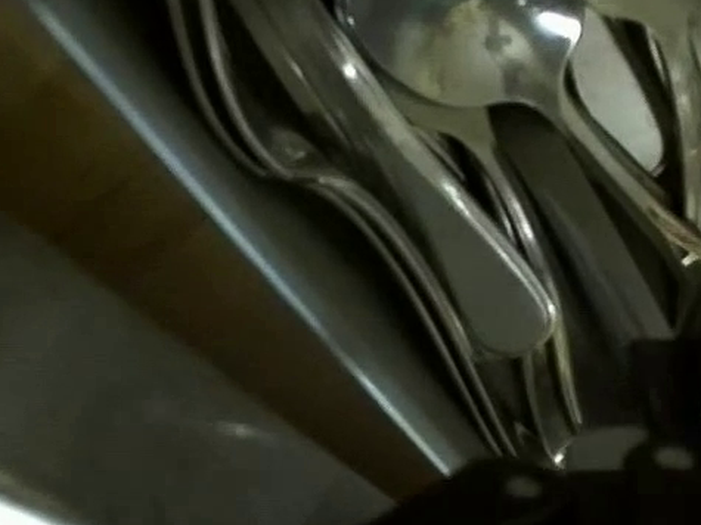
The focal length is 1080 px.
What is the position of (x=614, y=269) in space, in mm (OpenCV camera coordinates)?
(61, 1, 246)

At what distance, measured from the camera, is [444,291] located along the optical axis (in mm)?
259

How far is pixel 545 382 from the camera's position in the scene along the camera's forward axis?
11.86 inches

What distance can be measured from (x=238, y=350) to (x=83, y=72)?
0.342 feet

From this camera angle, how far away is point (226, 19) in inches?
8.43

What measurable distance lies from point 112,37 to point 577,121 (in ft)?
0.343

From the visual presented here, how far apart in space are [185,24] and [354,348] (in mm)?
77

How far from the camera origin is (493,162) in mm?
247

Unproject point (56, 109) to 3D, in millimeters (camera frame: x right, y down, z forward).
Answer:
(-60, -31, 233)

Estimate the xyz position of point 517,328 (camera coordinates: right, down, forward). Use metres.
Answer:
(0.042, 0.017, 0.270)

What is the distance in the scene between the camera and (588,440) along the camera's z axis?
0.997 feet

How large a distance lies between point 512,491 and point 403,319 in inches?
5.77

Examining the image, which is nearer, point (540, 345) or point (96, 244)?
point (96, 244)

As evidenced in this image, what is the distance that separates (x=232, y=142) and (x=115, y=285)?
65 mm

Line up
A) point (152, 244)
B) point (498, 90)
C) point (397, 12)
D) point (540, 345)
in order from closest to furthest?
point (397, 12)
point (498, 90)
point (152, 244)
point (540, 345)

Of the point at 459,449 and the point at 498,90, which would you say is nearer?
the point at 498,90

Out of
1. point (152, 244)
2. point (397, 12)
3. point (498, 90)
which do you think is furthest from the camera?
point (152, 244)

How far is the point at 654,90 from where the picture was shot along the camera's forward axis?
9.82 inches

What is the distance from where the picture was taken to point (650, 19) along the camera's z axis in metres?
0.228

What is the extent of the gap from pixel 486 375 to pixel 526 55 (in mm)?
99

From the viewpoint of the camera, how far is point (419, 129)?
23.8cm

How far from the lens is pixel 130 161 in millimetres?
243

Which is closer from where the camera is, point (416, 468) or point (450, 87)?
point (450, 87)
